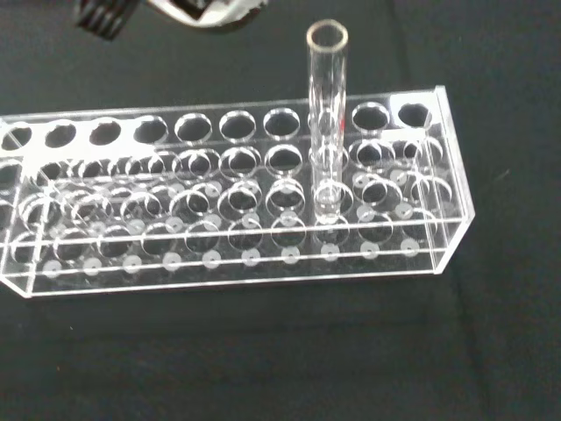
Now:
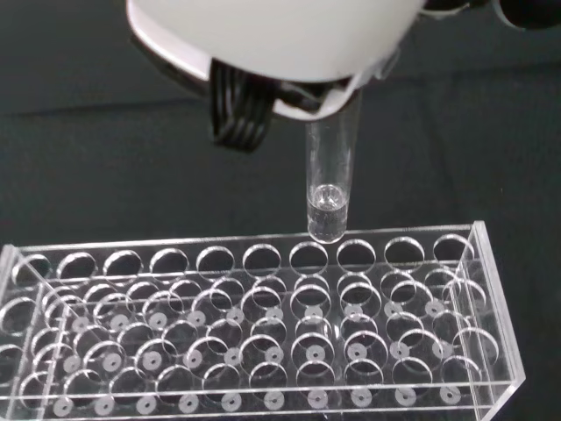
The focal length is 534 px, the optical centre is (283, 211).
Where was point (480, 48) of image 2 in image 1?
out of view
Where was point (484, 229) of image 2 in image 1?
[444, 93]
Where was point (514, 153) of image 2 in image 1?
[481, 37]
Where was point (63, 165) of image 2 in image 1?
[39, 51]
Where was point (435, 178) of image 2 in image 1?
[405, 61]
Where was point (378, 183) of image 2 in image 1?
[350, 67]
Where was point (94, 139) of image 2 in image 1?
[68, 25]
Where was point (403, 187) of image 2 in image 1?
[375, 70]
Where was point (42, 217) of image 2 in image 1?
[21, 100]
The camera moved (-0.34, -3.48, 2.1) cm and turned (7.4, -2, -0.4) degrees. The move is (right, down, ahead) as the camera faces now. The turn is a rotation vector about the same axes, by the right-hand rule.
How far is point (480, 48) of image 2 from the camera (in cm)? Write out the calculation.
Match in image 1: out of view, so can't triangulate
Depth by eye ~ 46.1 cm
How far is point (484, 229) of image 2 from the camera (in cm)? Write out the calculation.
Match in image 1: (444, 93)
Lens distortion: small
With the camera's turn undone = (444, 93) rotated by (-7.4, 2, 0.4) degrees = (462, 164)
Shift in y = 164 - 229 = -65 px
Pixels from centre = 164 - 211 = -47 px
Depth = (focal length * move down - pixels from centre * move ahead) / shift = (534 * (-3.48) - (-47) * 2.1) / (-65) = (-1858.32 - (-98.7)) / (-65) = -1759.62 / (-65) = 27.1 cm
